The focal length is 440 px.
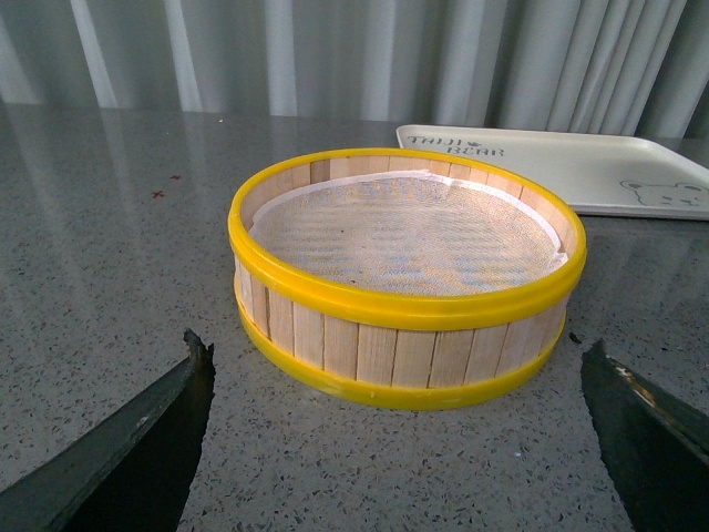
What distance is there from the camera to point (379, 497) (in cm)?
18.1

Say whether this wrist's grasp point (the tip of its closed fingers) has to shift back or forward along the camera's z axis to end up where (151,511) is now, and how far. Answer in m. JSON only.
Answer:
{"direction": "back", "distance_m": 0.027}

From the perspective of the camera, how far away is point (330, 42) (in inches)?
26.69

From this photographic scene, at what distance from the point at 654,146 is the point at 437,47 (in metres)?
0.35

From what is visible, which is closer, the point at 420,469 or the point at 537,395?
the point at 420,469

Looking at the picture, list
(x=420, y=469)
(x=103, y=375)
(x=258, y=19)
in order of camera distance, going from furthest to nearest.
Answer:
(x=258, y=19)
(x=103, y=375)
(x=420, y=469)

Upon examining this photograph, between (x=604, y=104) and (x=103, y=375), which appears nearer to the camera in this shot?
(x=103, y=375)

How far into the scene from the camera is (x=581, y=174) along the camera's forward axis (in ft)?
1.82

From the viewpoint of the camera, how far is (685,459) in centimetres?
7.2

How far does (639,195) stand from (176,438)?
0.56 m

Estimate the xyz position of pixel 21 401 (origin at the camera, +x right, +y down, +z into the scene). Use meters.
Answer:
(-0.163, 0.063, 0.215)

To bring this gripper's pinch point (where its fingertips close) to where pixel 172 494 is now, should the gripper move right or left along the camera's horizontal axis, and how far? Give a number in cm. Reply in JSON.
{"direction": "left", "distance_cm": 4.3}

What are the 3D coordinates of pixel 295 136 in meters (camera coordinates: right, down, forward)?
(-0.086, -0.200, 0.649)

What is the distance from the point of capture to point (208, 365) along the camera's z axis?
96 millimetres

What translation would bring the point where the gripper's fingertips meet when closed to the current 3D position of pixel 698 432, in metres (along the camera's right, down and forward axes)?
(0.048, 0.005, -0.030)

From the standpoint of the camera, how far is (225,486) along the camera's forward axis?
0.18 m

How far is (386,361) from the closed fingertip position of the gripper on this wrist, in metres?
0.11

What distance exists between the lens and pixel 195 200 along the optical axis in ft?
1.41

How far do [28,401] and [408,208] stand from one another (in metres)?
0.28

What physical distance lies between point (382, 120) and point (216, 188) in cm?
36.8

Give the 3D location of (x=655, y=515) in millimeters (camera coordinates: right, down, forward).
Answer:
(55, 44, 79)

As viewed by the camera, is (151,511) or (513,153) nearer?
(151,511)

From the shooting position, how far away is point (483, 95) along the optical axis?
704mm

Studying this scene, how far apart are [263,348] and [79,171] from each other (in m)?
0.38

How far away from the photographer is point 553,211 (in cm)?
30.0

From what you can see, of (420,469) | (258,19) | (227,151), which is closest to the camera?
(420,469)

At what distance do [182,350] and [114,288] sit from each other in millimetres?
88
